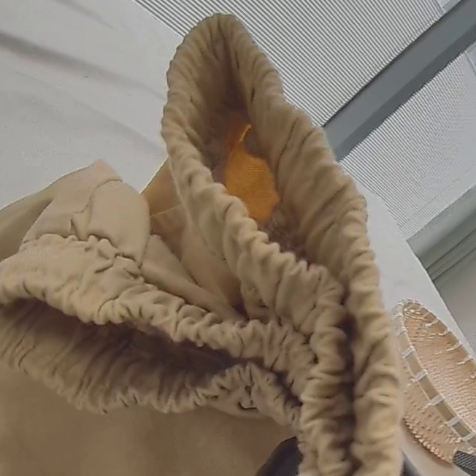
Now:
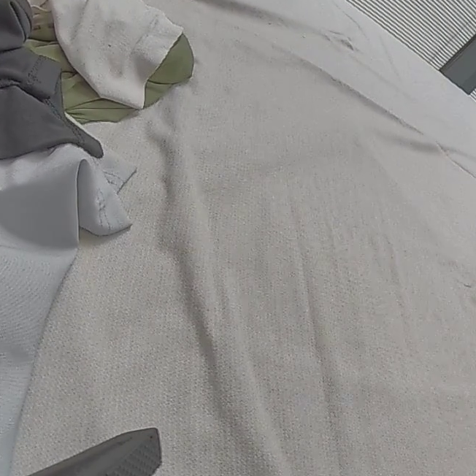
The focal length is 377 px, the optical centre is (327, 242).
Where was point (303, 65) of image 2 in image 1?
[113, 129]
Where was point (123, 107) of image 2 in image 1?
out of view
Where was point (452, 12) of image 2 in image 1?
[321, 79]
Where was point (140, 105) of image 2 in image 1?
out of view
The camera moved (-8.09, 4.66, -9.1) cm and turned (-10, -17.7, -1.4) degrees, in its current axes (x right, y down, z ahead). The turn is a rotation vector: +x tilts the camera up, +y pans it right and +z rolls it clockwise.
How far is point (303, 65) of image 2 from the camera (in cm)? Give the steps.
In image 1: (113, 129)
Lens distortion: too large to triangulate
Estimated depth ≈ 50.3 cm
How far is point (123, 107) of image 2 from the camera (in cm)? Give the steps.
In image 1: out of view, so can't triangulate
Estimated depth ≈ 27.4 cm
